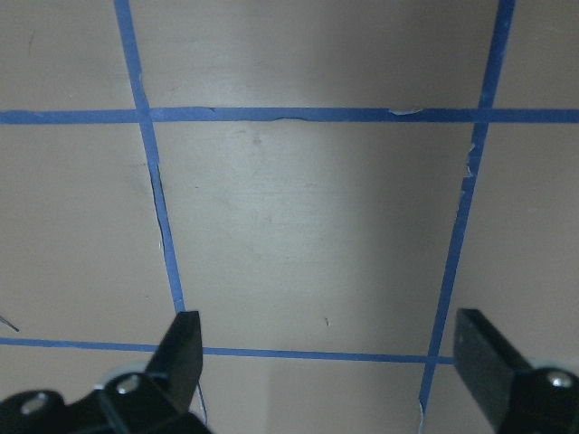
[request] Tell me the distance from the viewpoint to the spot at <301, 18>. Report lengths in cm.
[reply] 26.9cm.
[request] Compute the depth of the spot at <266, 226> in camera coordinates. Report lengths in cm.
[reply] 34.4cm.
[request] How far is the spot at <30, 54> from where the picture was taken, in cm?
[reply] 29.0cm.
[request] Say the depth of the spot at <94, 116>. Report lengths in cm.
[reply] 30.9cm.
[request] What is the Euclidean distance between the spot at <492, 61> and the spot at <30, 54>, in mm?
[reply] 311mm.
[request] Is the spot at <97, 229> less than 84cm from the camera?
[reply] Yes.
